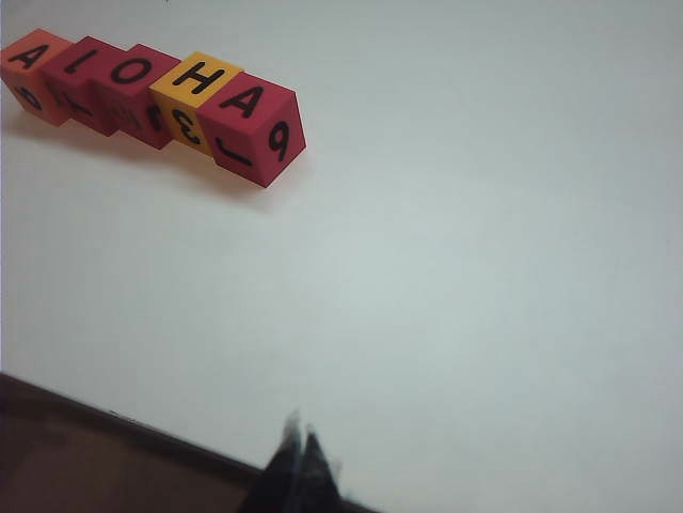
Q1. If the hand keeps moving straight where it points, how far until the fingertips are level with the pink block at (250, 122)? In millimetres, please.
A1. 257 millimetres from the fingertips.

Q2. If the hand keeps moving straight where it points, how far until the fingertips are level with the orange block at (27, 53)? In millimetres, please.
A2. 351 millimetres from the fingertips.

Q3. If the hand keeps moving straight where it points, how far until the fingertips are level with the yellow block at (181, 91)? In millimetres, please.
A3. 292 millimetres from the fingertips.

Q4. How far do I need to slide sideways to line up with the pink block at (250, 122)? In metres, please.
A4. Estimate: 0.061 metres to the left.

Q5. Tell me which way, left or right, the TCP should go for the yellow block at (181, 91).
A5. That's left.

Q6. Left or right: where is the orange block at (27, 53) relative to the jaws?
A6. Hmm, left.

